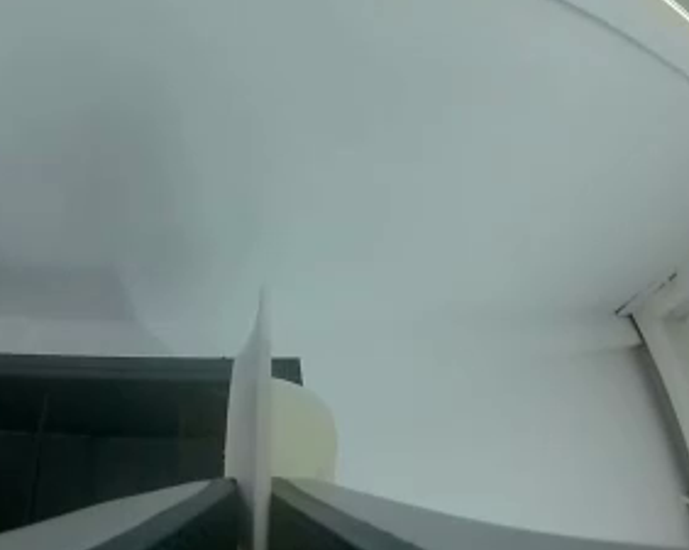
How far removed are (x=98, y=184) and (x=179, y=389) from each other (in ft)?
1.211

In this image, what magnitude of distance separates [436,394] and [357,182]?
2.227ft

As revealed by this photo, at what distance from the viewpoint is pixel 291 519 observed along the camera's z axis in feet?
0.285

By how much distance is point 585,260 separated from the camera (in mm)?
1042

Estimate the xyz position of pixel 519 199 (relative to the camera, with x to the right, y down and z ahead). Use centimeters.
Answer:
(37.5, -16.1, 78.5)

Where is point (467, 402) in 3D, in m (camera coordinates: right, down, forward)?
(0.373, 0.366, 1.066)

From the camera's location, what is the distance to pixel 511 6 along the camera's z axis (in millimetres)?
463

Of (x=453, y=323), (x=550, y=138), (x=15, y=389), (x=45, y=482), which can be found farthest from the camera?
(x=453, y=323)

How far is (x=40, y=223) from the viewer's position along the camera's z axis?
1.743 ft

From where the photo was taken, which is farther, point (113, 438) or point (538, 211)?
point (538, 211)

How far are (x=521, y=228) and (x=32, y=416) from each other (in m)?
1.075

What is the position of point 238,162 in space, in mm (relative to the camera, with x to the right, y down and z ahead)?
(-164, -183, 563)

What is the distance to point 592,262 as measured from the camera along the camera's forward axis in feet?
3.474

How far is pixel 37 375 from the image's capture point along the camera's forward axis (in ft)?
1.175

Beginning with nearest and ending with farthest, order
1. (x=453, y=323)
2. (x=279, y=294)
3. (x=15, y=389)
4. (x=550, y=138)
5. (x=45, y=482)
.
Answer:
(x=15, y=389) < (x=45, y=482) < (x=550, y=138) < (x=279, y=294) < (x=453, y=323)

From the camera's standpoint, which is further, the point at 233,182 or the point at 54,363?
the point at 233,182

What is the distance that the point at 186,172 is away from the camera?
551 mm

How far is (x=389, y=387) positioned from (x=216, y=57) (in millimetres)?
879

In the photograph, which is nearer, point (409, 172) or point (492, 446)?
point (409, 172)

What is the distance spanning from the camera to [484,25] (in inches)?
18.96

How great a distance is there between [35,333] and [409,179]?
0.940 metres

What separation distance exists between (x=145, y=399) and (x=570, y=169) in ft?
2.974

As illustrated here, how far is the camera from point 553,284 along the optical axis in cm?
110.8
